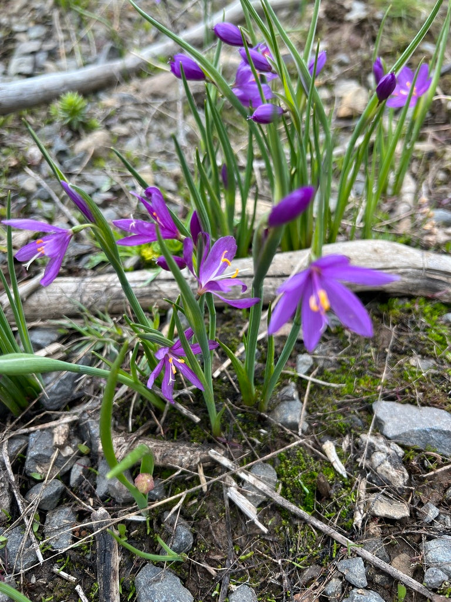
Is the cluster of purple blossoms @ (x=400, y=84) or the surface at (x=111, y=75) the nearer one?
cluster of purple blossoms @ (x=400, y=84)
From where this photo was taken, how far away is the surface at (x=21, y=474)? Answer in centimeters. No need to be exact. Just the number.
27
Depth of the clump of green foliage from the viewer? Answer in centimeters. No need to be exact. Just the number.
47
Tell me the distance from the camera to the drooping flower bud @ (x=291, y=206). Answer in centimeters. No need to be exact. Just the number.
16
